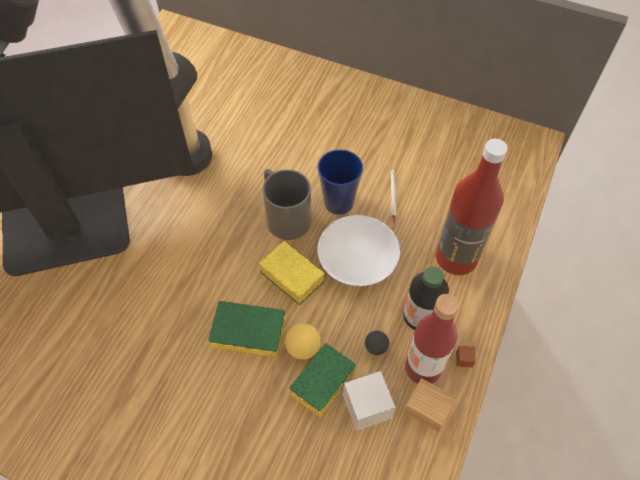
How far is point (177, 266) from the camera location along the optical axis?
1.135 m

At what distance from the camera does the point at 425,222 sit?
118.4cm

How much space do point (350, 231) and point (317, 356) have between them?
10.06 inches

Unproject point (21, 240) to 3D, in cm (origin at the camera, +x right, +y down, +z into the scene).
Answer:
(-53.4, 0.1, 115.1)

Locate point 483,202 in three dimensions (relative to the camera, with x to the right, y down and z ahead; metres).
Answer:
(0.242, -0.056, 0.954)

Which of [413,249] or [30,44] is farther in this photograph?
[30,44]

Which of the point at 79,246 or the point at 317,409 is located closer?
the point at 317,409

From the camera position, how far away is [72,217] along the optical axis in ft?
3.684

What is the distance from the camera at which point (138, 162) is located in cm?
108.2

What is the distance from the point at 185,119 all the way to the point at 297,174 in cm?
22.4

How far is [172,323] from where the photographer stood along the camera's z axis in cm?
107.8

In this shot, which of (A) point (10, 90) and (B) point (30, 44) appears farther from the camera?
(B) point (30, 44)

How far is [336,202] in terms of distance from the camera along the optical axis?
3.778 feet

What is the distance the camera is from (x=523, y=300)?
178.3 cm

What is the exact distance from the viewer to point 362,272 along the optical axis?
1124 mm

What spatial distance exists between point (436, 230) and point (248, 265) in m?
0.347

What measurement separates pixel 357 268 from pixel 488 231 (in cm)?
23.8
